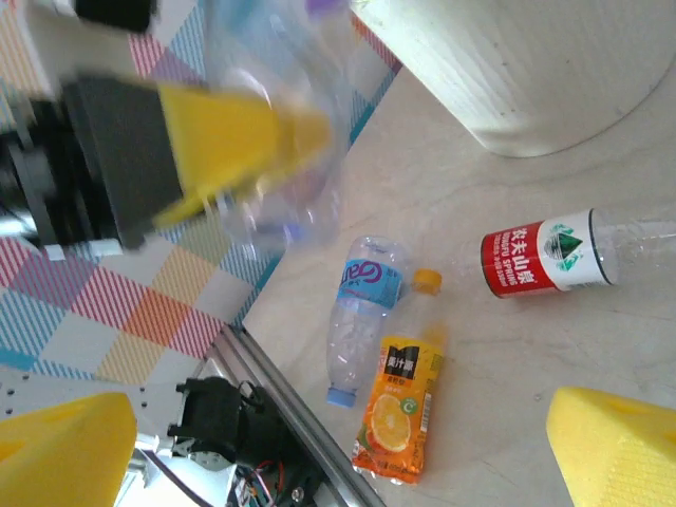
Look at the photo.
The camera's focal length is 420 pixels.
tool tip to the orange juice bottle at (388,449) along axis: 18 cm
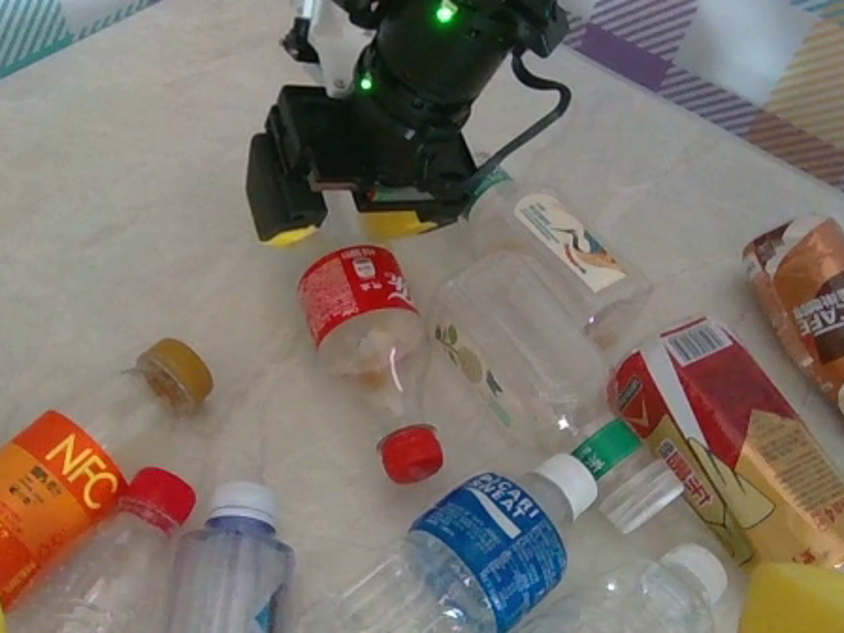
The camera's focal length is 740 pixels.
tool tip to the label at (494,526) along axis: 19 cm
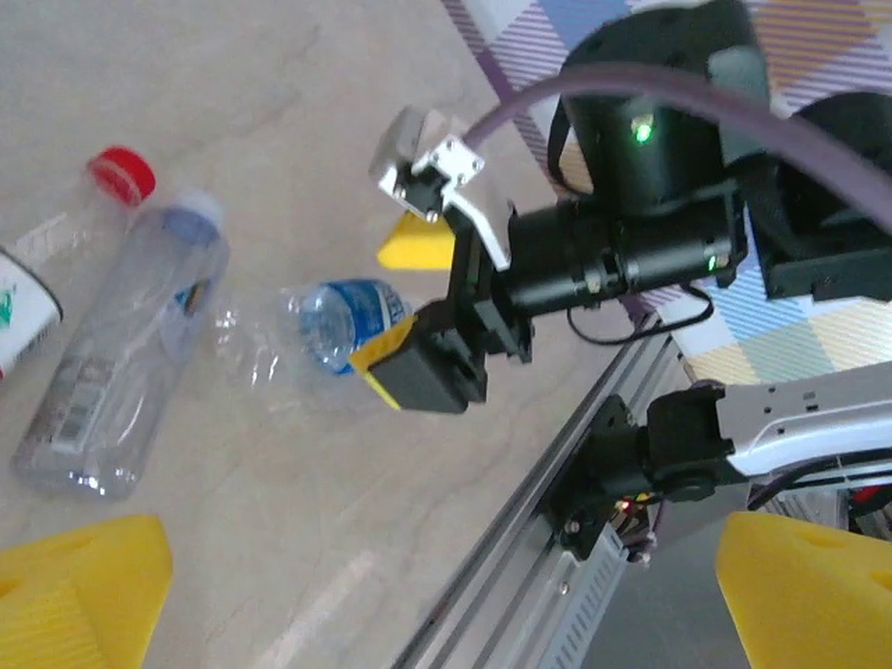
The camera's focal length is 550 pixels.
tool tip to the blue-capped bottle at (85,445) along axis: 13 cm
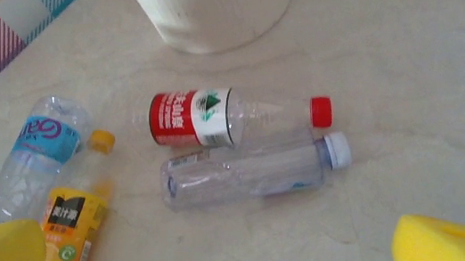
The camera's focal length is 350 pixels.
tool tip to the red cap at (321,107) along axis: 24 cm
